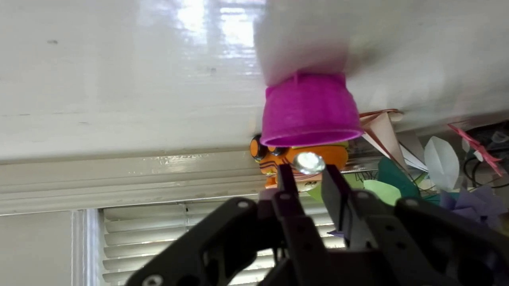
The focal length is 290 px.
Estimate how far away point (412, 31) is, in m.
0.118
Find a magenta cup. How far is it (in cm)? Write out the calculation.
Pixel: (310, 110)
Edge pixels: (264, 111), (357, 109)
Apparent span = √((357 - 264)² + (111 - 109)²) = 93 px
True span ≈ 5.2 cm
Depth = focal length · true span / apparent span = 290 · 5.2 / 93 = 16.2 cm
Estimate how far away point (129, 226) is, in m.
0.464
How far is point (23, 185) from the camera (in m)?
0.410
